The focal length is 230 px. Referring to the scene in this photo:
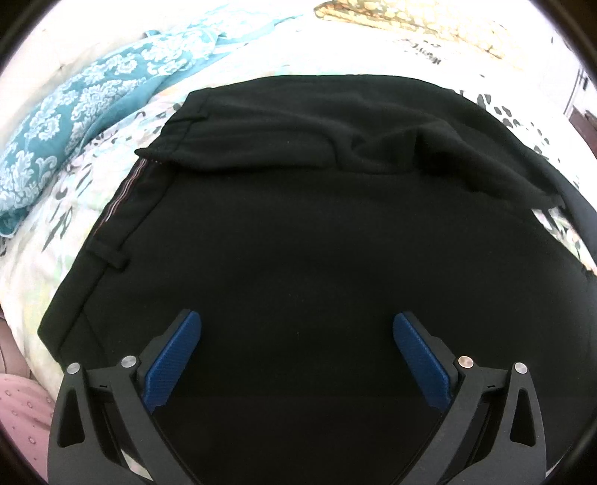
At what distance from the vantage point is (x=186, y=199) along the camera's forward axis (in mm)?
144

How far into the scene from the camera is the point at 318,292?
10.6 cm

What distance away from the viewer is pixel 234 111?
0.603 feet

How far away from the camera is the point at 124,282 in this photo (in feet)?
0.373

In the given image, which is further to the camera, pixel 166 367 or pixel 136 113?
pixel 136 113

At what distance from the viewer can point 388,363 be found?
3.56 inches

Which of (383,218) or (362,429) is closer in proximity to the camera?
(362,429)

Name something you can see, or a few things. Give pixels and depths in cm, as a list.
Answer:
- black fabric (299, 243): 11.9 cm

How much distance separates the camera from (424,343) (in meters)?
0.072

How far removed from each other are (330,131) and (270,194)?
66mm

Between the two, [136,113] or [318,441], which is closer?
[318,441]

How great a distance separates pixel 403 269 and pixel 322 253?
0.043 m

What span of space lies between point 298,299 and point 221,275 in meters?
0.041

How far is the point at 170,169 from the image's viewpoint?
0.530 ft

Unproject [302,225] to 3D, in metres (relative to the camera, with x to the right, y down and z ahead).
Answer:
(0.004, -0.012, 0.124)

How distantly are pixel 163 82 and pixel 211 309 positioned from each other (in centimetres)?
46.5

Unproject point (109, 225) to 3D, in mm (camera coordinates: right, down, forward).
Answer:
(-148, -17, 138)

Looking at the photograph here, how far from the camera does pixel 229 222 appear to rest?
0.130m
